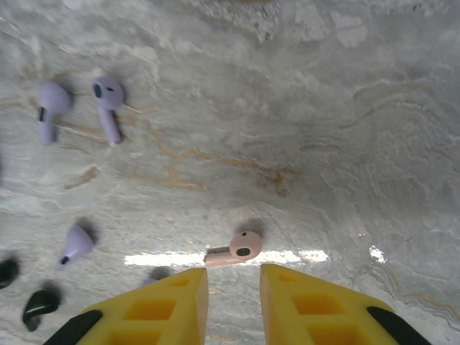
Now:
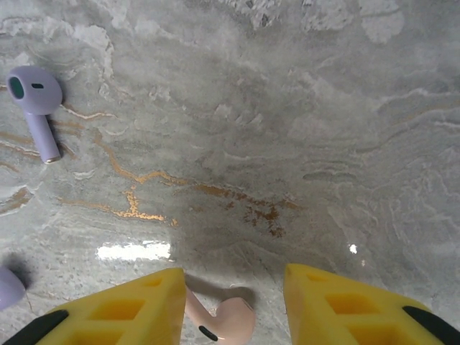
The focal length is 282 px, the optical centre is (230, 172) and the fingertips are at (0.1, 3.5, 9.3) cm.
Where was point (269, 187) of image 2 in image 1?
[275, 158]
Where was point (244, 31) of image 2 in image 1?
[253, 45]
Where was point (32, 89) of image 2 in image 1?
[107, 91]
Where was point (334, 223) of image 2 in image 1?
[325, 184]
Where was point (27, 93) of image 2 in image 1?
[104, 94]
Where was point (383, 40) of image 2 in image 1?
[353, 45]
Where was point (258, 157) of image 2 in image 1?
[265, 135]
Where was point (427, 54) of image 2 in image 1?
[386, 54]
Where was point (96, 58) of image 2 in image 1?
[148, 69]
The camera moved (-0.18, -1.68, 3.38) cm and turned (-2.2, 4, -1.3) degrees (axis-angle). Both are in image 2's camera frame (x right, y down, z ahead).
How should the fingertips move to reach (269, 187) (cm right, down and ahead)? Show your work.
Same point in image 1: (275, 158)
Lens distortion: small
Without the rotation = (275, 158) rotated by (2.2, -4, 1.3) degrees = (256, 148)
Parallax in y = 148 - 187 = -39 px
Pixels from centre = 148 - 172 = -24 px
Depth = (focal length * move down - pixels from centre * move ahead) / parallax = (282 * (-1.68) - (-24) * 3.38) / (-39) = (-473.76 - (-81.12)) / (-39) = -392.64 / (-39) = 10.1 cm
Right of the camera = (x - centre x) * depth / focal length = (269 - 230) * 10.1 / 282 = 1.4 cm
Down from the camera = (y - centre y) * depth / focal length = (187 - 172) * 10.1 / 282 = 0.5 cm
Offset = (right, down, depth) - fingertips = (1.4, 0.5, 10.1) - (0.1, 3.5, 9.3) = (1.3, -3.0, 0.8) cm
Would the fingertips close on that exact spot? no
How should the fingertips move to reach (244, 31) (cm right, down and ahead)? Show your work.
Same point in image 1: (253, 45)
Lens distortion: small
Without the rotation = (253, 45) rotated by (2.2, -4, 1.3) degrees = (237, 33)
Parallax in x = 237 - 244 = -7 px, too small to triangulate
Depth: about 8.8 cm
Right of the camera = (x - centre x) * depth / focal length = (244 - 230) * 8.8 / 282 = 0.4 cm
Down from the camera = (y - centre y) * depth / focal length = (31 - 172) * 8.8 / 282 = -4.4 cm
Offset = (right, down, depth) - fingertips = (0.4, -4.4, 8.8) - (0.1, 3.5, 9.3) = (0.3, -7.9, -0.5) cm
Would the fingertips close on that exact spot? no
